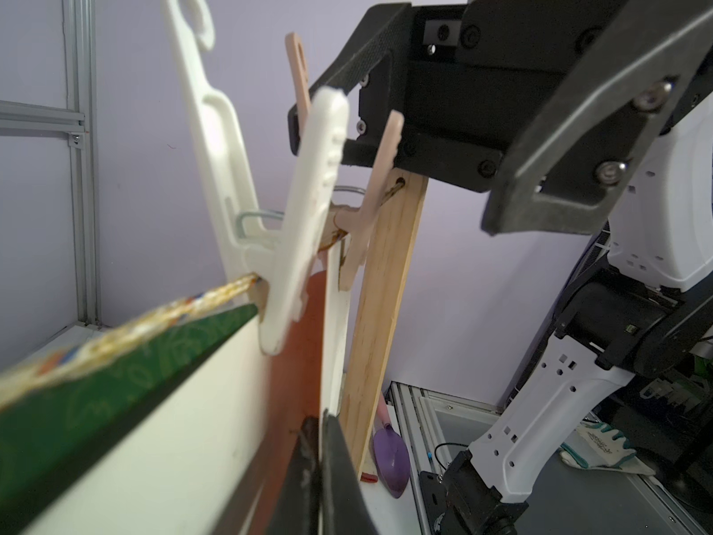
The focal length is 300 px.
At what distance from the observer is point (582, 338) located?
1.143 feet

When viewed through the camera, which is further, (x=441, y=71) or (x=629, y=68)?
(x=441, y=71)

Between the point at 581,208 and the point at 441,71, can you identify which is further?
the point at 441,71

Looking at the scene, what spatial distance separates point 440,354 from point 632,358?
43.7 centimetres

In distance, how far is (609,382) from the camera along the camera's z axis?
0.327 meters

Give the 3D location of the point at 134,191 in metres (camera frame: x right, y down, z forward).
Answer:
(-0.448, -0.145, 0.556)

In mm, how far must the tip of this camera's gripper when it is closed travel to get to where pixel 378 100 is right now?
137

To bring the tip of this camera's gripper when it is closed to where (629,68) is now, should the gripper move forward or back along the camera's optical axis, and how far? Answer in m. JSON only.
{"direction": "back", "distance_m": 0.019}

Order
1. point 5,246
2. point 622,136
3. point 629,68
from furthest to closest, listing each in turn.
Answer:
point 5,246
point 622,136
point 629,68

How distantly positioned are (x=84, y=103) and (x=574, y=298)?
0.798 meters

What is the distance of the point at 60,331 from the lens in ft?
1.835

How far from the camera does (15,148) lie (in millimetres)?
404

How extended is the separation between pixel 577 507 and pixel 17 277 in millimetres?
1074

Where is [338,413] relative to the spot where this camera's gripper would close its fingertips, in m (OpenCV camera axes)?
(-0.006, 0.068, 0.165)

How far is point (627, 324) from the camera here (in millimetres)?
318

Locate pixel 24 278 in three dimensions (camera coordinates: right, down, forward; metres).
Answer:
(-0.587, 0.019, 0.467)

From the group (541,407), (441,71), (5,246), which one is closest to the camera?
(441,71)

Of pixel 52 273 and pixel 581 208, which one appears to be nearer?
pixel 581 208

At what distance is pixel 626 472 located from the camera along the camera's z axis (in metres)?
0.735

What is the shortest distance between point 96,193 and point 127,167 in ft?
0.296

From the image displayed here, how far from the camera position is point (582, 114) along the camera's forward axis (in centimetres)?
7.4

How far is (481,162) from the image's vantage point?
14.2 centimetres

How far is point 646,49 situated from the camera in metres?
0.078

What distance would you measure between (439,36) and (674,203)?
0.241 metres

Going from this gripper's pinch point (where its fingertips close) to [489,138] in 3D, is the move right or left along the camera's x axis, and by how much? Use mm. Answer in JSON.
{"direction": "right", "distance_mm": 69}

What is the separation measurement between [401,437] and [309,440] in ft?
2.019

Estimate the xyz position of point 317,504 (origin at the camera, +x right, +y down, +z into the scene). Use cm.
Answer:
(-0.9, 4.7, 6.4)
